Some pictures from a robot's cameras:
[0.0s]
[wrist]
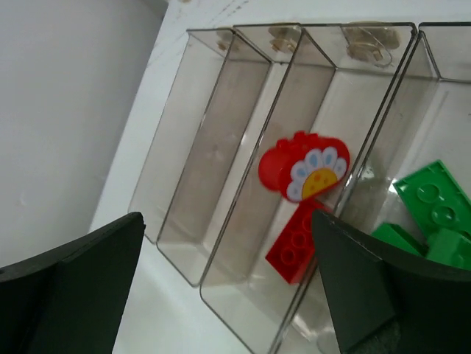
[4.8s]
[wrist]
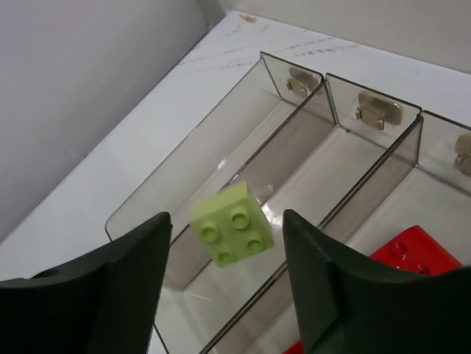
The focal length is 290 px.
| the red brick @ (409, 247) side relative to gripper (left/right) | right |
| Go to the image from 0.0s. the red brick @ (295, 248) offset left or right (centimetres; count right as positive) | 5 |
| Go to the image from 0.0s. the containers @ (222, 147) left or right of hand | left |
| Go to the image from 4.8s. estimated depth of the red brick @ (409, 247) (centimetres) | 17 |
